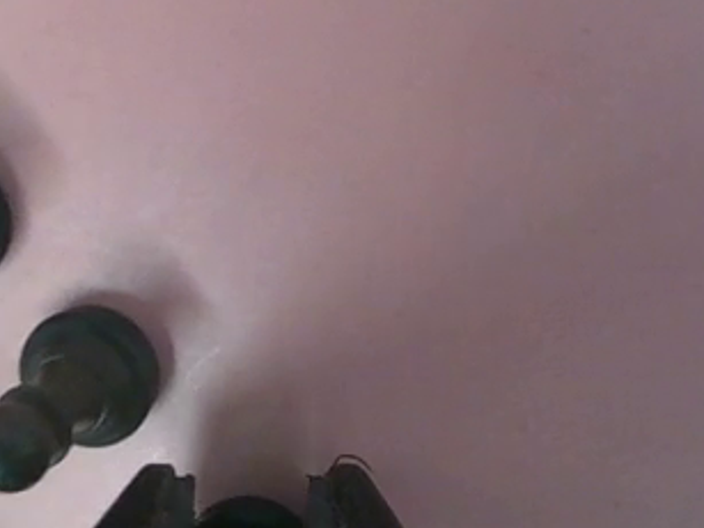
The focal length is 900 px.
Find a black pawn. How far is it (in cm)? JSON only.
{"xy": [88, 391], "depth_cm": 9.2}
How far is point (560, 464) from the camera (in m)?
0.090
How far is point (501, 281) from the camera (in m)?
0.088
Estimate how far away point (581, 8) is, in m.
0.082
